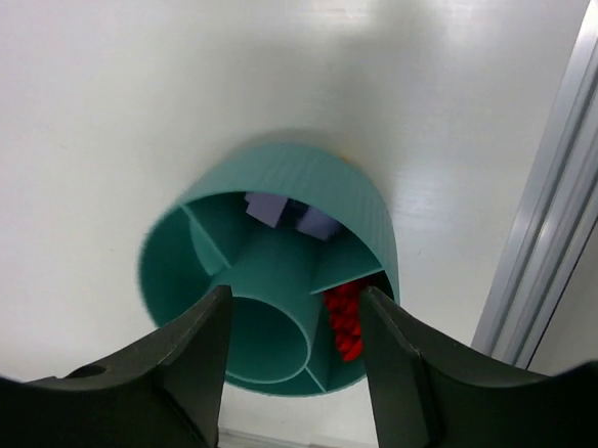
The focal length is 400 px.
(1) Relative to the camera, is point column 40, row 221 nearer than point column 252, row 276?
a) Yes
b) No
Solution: b
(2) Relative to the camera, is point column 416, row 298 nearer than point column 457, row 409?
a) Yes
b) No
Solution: b
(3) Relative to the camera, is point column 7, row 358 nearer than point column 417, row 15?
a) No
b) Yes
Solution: a
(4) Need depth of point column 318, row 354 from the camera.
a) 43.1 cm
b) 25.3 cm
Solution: b
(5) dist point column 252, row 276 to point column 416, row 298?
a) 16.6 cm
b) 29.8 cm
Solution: a
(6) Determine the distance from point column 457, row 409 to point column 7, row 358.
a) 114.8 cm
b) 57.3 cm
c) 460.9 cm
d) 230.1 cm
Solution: b
